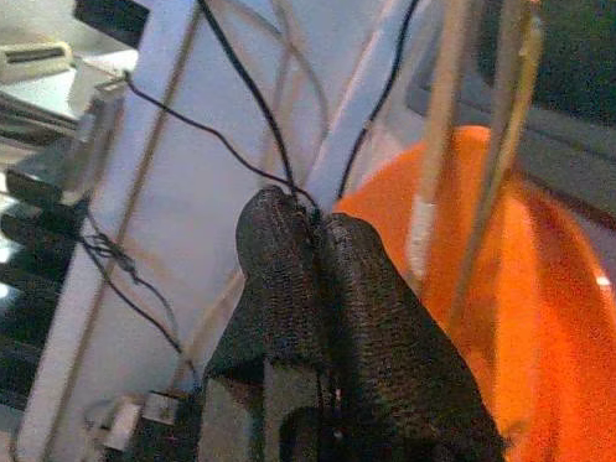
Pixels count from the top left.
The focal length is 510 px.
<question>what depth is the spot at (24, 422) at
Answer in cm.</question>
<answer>61.8 centimetres</answer>
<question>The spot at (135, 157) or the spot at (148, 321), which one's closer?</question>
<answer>The spot at (135, 157)</answer>
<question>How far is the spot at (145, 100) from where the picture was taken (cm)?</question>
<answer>46.1 centimetres</answer>
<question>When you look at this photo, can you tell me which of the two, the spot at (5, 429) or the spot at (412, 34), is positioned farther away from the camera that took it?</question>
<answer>The spot at (5, 429)</answer>
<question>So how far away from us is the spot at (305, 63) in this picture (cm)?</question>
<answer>47.0 centimetres</answer>
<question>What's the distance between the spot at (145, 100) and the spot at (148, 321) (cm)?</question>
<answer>25.8 centimetres</answer>
